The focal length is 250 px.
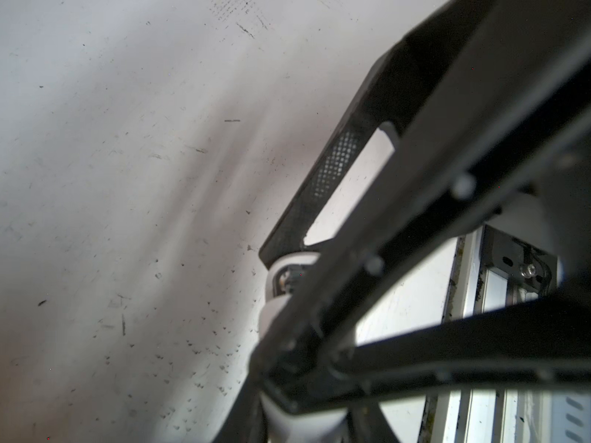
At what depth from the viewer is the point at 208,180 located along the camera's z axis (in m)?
0.19

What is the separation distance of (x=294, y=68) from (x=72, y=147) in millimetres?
187

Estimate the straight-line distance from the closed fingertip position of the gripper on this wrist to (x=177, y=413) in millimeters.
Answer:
106

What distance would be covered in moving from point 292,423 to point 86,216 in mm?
179

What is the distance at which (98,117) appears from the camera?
18.6 cm

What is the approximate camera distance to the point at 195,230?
17.9cm

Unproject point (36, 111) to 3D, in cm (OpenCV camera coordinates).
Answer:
(-18.2, -7.2, 17.9)

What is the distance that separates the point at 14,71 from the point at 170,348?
0.22 metres

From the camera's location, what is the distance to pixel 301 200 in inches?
3.32

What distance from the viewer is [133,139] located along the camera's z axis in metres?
0.19

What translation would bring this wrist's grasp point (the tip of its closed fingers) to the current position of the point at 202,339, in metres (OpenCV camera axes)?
(-0.061, 0.021, 0.067)

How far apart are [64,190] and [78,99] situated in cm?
6.7

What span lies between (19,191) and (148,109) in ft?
0.31

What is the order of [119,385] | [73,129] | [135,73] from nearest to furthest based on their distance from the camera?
[119,385] < [73,129] < [135,73]

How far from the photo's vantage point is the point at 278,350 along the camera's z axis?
43 millimetres

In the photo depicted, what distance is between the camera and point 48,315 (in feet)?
0.49

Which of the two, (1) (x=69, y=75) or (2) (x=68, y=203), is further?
(1) (x=69, y=75)

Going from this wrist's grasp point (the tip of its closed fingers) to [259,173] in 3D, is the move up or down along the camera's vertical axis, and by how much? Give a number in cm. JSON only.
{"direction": "up", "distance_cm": 8.5}

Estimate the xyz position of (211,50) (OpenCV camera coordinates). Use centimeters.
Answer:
(-7.5, -14.3, 22.1)

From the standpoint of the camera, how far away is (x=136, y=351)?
0.15 meters

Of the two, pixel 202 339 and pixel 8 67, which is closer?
pixel 202 339

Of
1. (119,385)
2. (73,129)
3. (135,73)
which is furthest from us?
(135,73)

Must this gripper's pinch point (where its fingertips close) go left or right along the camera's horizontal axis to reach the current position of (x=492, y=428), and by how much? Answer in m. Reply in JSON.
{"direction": "right", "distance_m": 0.144}

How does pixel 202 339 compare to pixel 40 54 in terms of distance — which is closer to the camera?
pixel 202 339

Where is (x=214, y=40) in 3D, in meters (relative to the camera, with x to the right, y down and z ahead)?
(-0.073, -0.154, 0.225)

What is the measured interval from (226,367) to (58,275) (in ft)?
0.38

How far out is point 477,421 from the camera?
182 millimetres
